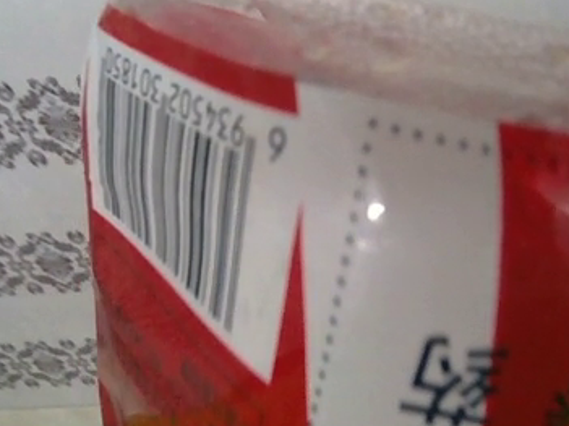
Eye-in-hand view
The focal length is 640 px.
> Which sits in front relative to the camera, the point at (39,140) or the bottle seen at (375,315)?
the bottle seen at (375,315)
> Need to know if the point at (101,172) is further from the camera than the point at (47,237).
no
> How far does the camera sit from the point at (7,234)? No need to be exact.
22 in
